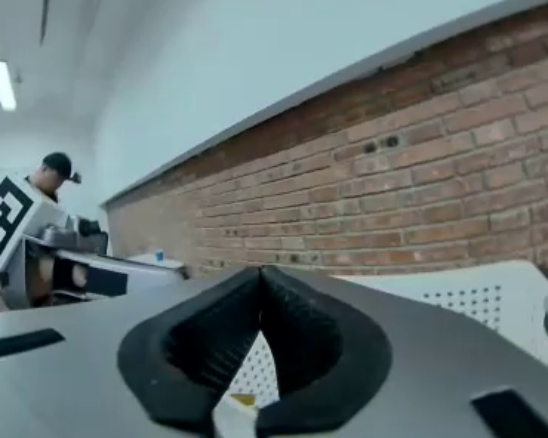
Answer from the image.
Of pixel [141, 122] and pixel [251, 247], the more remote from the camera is pixel [141, 122].
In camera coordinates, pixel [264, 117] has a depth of 805 millimetres.
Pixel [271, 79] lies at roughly 675 millimetres from the camera.
